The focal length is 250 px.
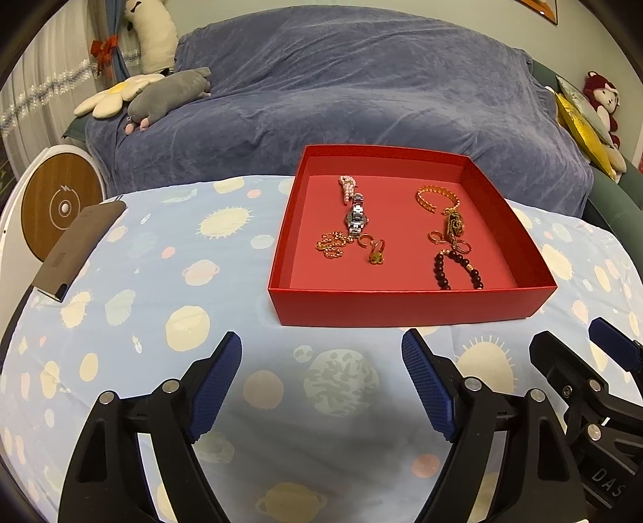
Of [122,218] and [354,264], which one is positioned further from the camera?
[122,218]

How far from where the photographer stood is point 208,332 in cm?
18.7

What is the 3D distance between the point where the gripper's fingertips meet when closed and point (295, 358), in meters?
0.06

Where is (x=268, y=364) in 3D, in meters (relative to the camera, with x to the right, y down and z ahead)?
(-0.040, 0.069, 0.172)

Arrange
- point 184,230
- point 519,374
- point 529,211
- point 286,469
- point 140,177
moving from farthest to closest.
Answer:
point 140,177 → point 529,211 → point 184,230 → point 519,374 → point 286,469

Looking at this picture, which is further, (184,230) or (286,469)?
(184,230)

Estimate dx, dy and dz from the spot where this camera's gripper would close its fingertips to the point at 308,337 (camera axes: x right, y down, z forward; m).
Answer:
(-0.011, 0.016, 0.055)

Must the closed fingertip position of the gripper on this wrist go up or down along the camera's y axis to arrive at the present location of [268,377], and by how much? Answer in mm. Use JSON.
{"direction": "down", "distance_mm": 42}

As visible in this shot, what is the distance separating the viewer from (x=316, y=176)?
13.26 inches

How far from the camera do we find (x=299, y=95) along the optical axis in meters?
0.73

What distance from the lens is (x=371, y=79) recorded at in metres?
0.78

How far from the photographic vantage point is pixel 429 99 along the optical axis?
2.325 feet

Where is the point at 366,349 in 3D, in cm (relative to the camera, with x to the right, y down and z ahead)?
(3.3, 5.9, 17.8)

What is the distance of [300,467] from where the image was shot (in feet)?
0.40

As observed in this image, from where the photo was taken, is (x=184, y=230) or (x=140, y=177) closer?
(x=184, y=230)

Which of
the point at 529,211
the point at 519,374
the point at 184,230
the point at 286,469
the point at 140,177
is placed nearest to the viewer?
the point at 286,469

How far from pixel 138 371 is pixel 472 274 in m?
0.32

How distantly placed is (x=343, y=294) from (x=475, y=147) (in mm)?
767

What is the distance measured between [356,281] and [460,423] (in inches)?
6.66

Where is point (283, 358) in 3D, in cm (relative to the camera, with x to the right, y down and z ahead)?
(-2.9, 6.5, 17.5)

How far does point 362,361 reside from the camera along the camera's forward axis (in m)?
0.17

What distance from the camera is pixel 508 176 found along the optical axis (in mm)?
626

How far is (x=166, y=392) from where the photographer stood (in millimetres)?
58

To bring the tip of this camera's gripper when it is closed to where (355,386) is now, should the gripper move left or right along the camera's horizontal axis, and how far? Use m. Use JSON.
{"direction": "right", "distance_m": 0.023}

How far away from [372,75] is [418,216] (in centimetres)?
90.2

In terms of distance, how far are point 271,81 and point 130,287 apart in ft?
3.44

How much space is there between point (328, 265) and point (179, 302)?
0.481 feet
